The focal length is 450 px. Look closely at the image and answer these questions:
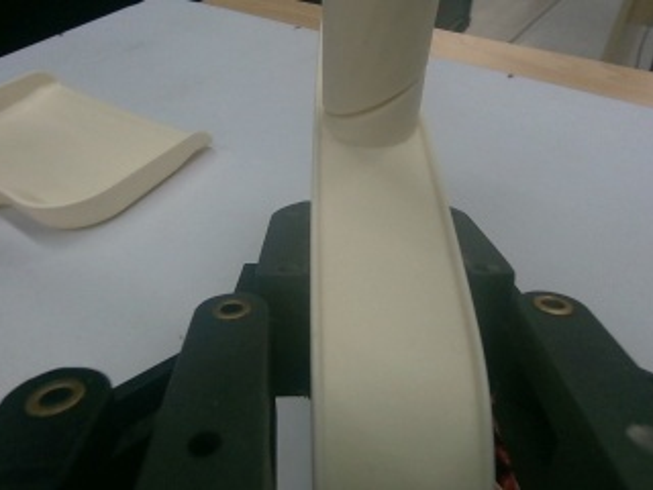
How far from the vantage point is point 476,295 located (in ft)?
0.262

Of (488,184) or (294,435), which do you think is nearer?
(294,435)

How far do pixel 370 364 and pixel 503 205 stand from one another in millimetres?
184

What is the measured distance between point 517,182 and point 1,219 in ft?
0.927

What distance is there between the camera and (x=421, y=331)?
7.0cm

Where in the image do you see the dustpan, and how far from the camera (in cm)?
[56,154], 28.3 cm

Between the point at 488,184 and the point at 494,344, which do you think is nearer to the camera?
the point at 494,344

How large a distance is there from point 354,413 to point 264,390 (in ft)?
0.048

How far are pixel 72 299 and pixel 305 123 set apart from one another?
0.170m

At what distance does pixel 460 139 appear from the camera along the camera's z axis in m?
0.268

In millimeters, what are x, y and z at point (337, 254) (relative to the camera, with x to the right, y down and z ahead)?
(2, 2, 79)

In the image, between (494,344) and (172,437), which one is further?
(494,344)

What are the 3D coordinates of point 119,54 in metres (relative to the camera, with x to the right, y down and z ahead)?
(-0.181, -0.167, 0.389)

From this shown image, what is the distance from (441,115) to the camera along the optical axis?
28.9 cm

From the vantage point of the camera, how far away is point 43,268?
0.713 feet

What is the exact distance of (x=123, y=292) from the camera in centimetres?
20.3

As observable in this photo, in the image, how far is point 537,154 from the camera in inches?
9.98

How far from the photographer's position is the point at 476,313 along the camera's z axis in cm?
8.0
